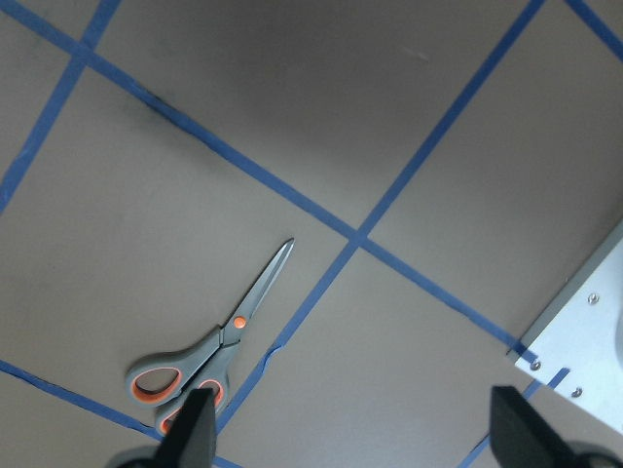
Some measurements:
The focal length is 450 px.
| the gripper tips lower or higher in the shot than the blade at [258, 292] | lower |
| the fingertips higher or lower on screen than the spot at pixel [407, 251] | lower |
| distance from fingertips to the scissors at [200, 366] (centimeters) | 24 |
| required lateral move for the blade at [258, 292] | left |
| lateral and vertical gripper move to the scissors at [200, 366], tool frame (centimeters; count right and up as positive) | (-11, -7) |
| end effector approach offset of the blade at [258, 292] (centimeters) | 21 |
